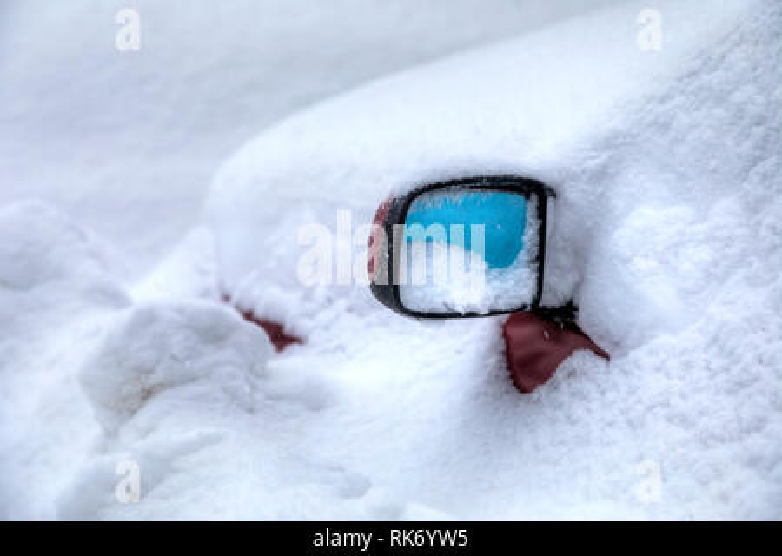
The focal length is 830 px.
Does the mirror housing located at (463, 245) have a width larger than 50 cm? No.
